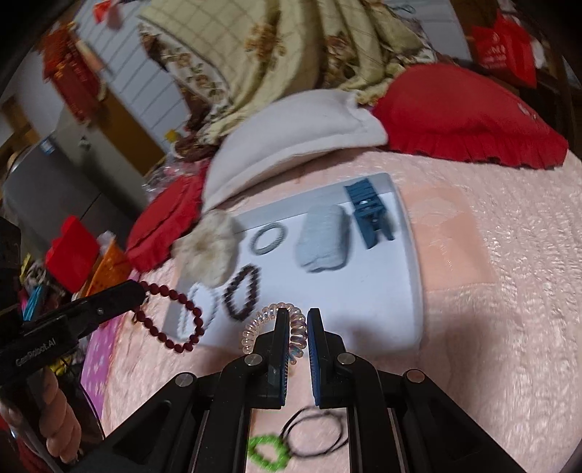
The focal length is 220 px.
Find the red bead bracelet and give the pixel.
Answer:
(171, 317)

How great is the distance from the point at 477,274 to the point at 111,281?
2.849 ft

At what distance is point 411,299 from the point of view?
0.18 meters

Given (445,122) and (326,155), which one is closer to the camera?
(445,122)

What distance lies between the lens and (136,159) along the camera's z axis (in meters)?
1.15

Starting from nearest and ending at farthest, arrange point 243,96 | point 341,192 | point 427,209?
point 427,209 → point 341,192 → point 243,96

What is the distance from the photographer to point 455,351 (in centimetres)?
13.6

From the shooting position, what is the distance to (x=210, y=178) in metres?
0.44

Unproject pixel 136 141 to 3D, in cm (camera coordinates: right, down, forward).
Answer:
(-100.9, -75.5, 103.8)

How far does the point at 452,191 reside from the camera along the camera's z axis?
0.711 feet

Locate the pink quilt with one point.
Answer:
(490, 291)

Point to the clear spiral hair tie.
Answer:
(271,329)

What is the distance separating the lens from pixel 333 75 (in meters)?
0.61

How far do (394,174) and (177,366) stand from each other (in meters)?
0.42

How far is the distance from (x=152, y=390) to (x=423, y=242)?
0.44 metres

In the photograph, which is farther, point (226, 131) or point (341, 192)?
point (226, 131)

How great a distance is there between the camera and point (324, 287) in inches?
9.28

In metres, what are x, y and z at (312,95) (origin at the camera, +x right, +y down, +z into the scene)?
(0.041, -0.347, 0.384)

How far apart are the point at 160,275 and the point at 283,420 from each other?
0.43 metres

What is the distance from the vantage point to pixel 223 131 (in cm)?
73.7
